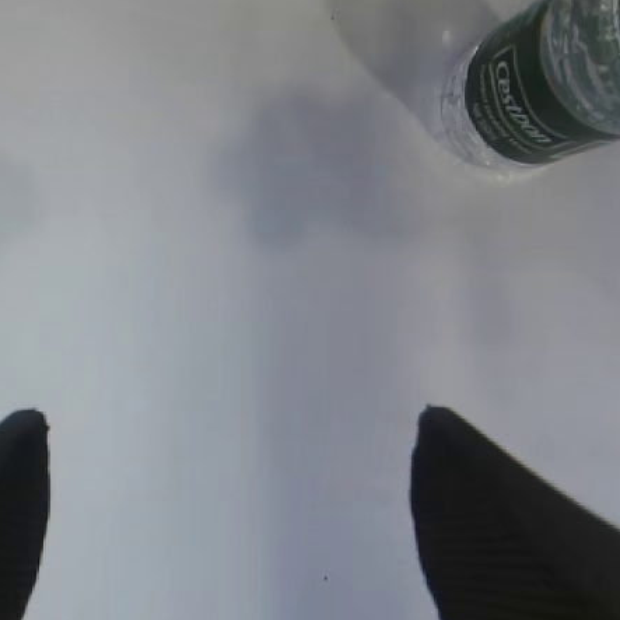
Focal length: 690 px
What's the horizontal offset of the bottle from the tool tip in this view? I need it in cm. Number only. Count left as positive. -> -10.5
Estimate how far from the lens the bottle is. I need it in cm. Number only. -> 21.7
